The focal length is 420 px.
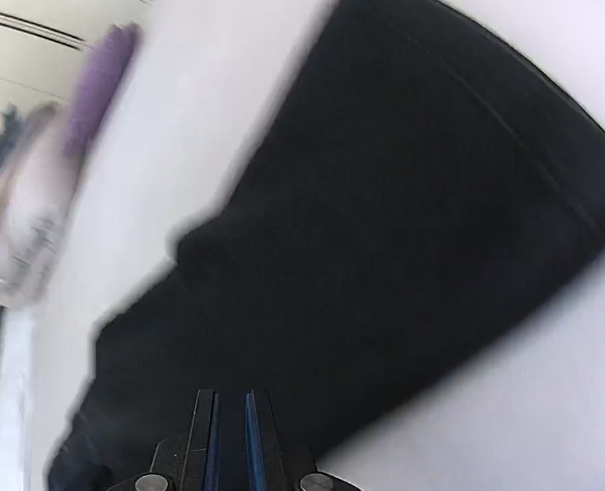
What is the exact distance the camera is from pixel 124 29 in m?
0.840

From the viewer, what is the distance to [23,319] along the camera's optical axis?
1.197 metres

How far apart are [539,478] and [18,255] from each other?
1222 millimetres

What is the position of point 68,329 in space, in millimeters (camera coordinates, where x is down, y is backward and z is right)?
(138, -631, -401)

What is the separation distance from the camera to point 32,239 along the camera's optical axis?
93.7cm

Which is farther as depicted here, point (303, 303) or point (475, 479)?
point (303, 303)

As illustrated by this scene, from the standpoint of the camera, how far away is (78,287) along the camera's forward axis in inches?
24.80

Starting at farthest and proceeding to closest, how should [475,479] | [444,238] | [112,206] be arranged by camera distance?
[112,206] → [444,238] → [475,479]

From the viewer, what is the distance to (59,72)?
1721 mm

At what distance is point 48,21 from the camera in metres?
1.532

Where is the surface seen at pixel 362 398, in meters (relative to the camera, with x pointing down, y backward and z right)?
(0.057, -0.152, 0.024)

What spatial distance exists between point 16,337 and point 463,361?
147.8 centimetres

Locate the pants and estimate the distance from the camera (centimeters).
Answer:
[412,237], 15.6 centimeters

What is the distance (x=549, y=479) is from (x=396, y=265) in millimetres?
94

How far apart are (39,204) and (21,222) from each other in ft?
0.277

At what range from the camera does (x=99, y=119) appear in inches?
36.78

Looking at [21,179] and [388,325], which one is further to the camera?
[21,179]

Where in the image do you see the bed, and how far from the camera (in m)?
[580,400], 0.093 m

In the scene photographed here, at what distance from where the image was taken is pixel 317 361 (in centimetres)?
17.4
